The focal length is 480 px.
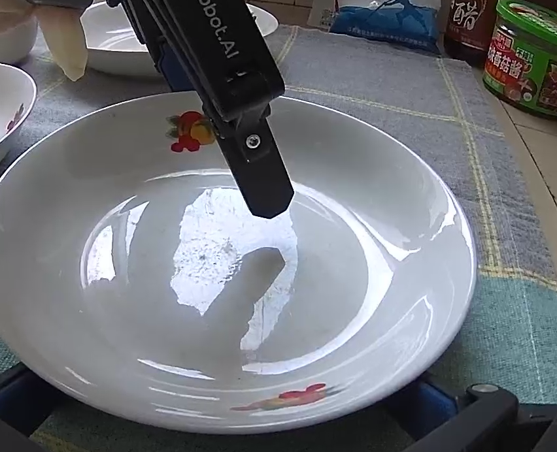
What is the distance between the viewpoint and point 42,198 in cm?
17.0

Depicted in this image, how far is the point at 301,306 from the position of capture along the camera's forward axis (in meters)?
0.157

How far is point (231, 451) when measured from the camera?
0.130 meters

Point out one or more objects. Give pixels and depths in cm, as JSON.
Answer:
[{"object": "mushroom sauce jar", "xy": [543, 68], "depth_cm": 34.6}]

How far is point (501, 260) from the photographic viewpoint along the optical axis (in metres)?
0.211

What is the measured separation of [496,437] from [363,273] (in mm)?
96

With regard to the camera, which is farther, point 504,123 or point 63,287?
point 504,123

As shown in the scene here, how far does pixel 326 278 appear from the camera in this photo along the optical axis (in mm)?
168

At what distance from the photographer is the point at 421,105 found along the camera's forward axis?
343 millimetres

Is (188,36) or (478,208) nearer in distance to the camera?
(188,36)

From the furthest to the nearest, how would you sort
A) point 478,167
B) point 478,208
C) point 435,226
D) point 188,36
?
point 478,167 > point 478,208 > point 435,226 > point 188,36

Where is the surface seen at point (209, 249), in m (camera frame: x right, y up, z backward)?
(-0.025, -0.008, -0.175)

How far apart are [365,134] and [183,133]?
85 mm

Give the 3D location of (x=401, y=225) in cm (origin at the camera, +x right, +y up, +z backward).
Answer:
(4.6, 0.1, -18.1)

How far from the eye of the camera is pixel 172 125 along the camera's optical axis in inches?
8.84

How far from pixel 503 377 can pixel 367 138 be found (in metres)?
0.111

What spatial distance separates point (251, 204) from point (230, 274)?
0.082 ft

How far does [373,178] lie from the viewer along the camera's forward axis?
0.197m
